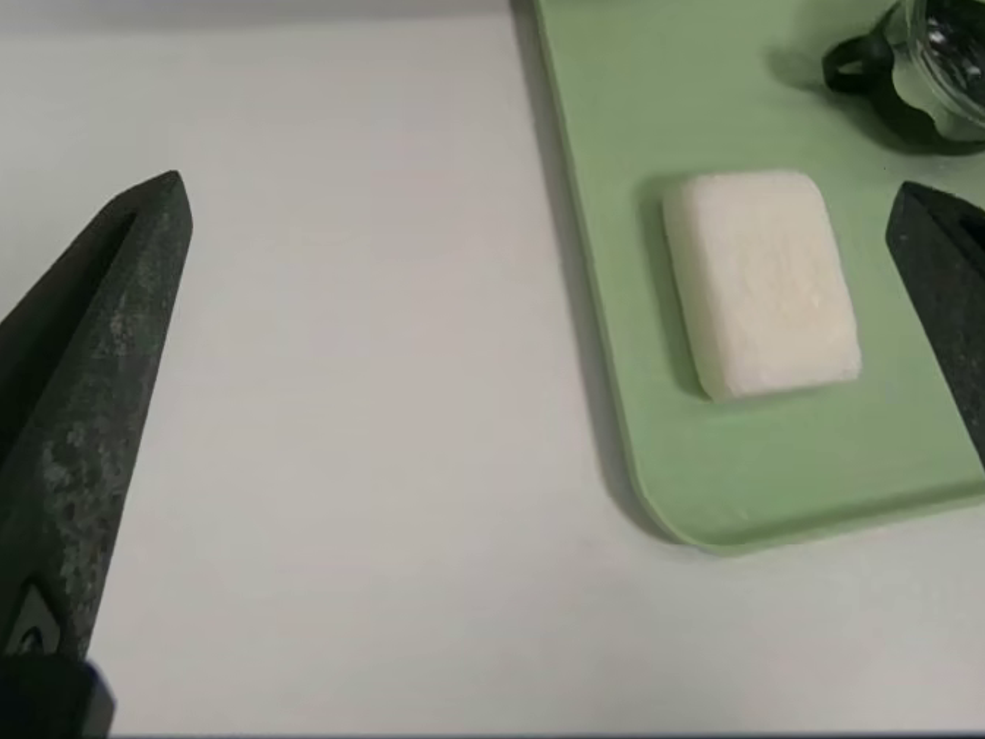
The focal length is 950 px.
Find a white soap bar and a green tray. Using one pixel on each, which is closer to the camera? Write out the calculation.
White soap bar: pixel (766, 299), depth ~ 34.8 cm
Green tray: pixel (694, 3), depth ~ 41.7 cm
Depths: 34.8 < 41.7
Closer to the camera: white soap bar
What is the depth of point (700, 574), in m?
0.341
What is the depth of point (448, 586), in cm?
32.1
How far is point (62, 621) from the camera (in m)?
0.082
